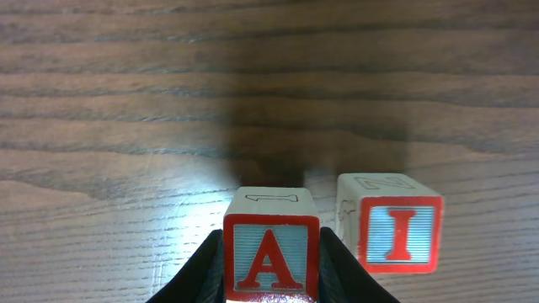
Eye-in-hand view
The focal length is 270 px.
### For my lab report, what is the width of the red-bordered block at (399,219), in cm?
2.9 centimeters

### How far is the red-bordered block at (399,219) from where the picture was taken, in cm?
9.5 centimeters

